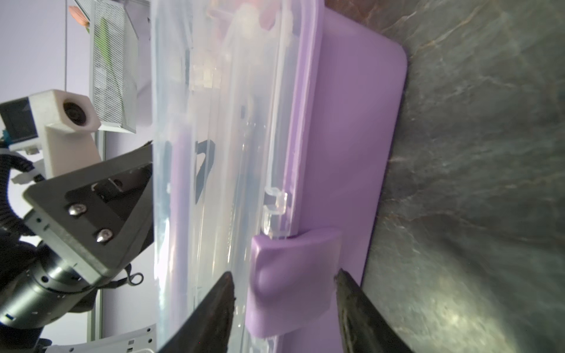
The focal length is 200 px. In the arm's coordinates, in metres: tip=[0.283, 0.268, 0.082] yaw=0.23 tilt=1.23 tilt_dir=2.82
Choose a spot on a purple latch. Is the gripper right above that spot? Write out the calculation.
Purple latch: pixel (290, 254)
Where the gripper would land: (287, 284)
Gap right in the picture ≈ 0.007 m
Gap up in the picture ≈ 0.016 m
Picture right, in the arm's axes = (cos(yaw), sin(yaw)) = (cos(0.23), sin(0.23)) = (0.974, 0.228)
Picture up, in the arm's axes = (-sin(yaw), cos(yaw)) = (-0.228, 0.974)
Move = gap right × picture right + gap up × picture up = 0.007 × (0.974, 0.228) + 0.016 × (-0.228, 0.974) = (0.003, 0.017) m
New position = tip + move = (0.283, 0.268) + (0.003, 0.017) = (0.286, 0.285) m
Length of the move = √(0.003² + 0.017²) = 0.017 m
Lined up (within 0.02 m)? 0.017 < 0.02, so yes
